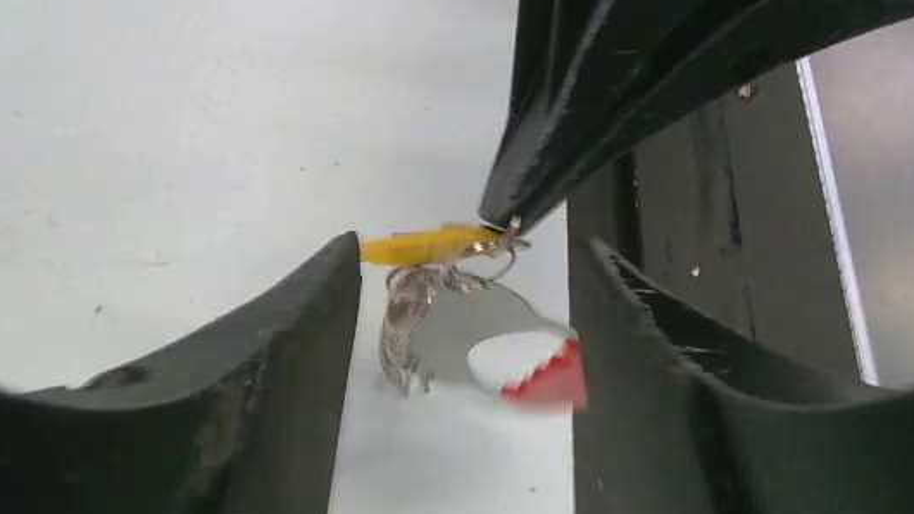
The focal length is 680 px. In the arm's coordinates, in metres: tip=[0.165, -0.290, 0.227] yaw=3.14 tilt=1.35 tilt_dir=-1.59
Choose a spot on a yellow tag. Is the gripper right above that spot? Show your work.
Yellow tag: pixel (452, 242)
Going straight down, the gripper lands at: (437, 399)
Error right in the image ~ 0.000 m
Error up in the image ~ 0.020 m
Image right, in the arm's axes = (cos(yaw), sin(yaw)) = (cos(3.14), sin(3.14)) = (-1.000, 0.002)
Image up, in the arm's axes = (-sin(yaw), cos(yaw)) = (-0.002, -1.000)
Move = error right * image right + error up * image up = 0.000 * (-1.000, 0.002) + 0.020 * (-0.002, -1.000) = (0.000, -0.020) m
New position = tip + move = (0.165, -0.290) + (0.000, -0.020) = (0.165, -0.310) m
Length of the move = sqrt(0.000**2 + (-0.020)**2) = 0.02000 m
Lined up (within 0.02 m)? 0.02000 >= 0.02, so no
